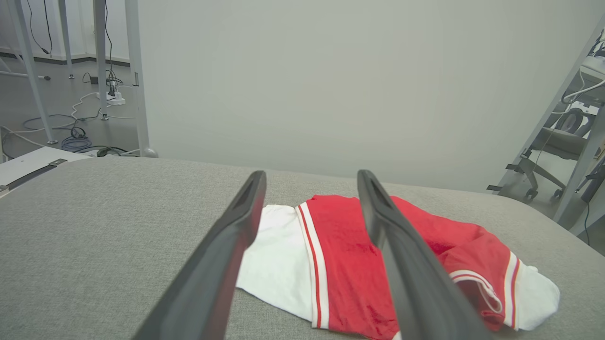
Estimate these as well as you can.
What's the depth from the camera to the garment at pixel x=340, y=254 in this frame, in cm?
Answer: 26.9 cm
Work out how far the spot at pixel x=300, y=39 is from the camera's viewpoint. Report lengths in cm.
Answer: 54.7 cm
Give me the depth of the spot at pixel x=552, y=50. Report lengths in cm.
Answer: 58.8 cm
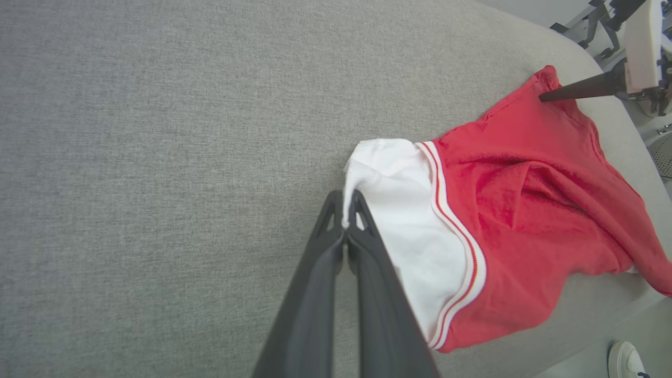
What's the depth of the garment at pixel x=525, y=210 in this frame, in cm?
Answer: 23.2 cm
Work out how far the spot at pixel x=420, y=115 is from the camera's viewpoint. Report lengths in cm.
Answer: 23.0 cm
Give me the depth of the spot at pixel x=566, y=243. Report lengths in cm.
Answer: 21.4 cm
